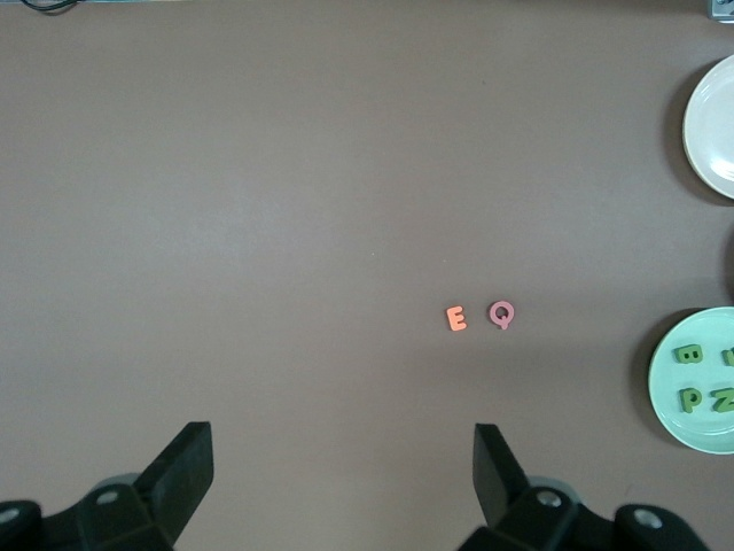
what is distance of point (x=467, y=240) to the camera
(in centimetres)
61 cm
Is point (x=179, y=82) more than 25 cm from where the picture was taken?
yes
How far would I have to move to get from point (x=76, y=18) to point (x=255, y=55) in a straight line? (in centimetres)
25 cm
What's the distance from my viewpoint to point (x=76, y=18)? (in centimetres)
61 cm
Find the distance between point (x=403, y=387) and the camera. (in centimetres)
62 cm
